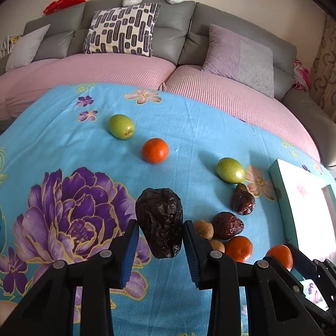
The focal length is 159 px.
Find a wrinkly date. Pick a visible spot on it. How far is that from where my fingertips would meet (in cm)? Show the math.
Where the fingertips would meet: pixel (158, 223), depth ≈ 13.1 cm
Wrinkly date: pixel (159, 221), depth ≈ 10.6 cm
Forward = object depth - fingertip depth = 10.6 - 13.1 = -2.5 cm
Right of the fingertips ≈ 0.1 cm
Down from the fingertips ≈ -0.8 cm
Distance = sqrt(forward^2 + right^2 + down^2) = sqrt((-2.5)^2 + 0.1^2 + (-0.8)^2) = 2.6 cm
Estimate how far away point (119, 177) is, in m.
0.207
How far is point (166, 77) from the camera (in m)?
0.575
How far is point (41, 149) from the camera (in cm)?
20.7
